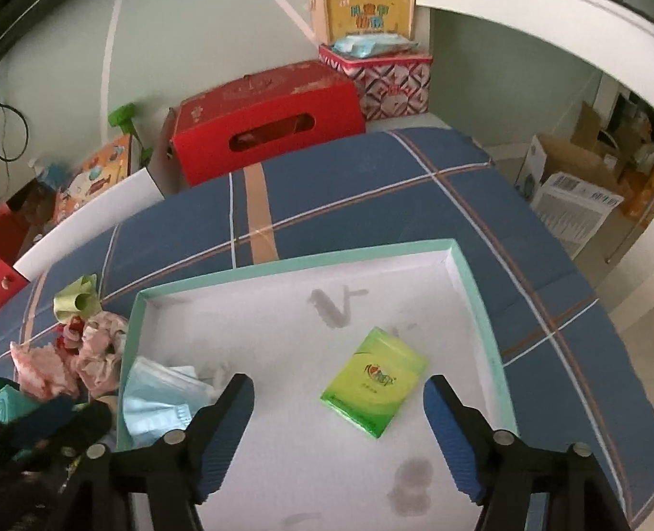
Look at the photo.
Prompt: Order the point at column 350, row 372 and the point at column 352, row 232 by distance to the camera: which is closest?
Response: the point at column 350, row 372

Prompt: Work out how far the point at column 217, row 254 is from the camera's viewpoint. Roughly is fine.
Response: approx. 30 cm

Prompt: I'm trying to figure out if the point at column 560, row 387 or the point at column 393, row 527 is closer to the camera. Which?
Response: the point at column 393, row 527

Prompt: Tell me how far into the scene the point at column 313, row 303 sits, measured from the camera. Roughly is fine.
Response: approx. 24 cm

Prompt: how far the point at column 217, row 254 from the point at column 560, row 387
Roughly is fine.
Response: approx. 34 cm

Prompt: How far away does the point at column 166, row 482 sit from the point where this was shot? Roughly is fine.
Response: approx. 5 cm

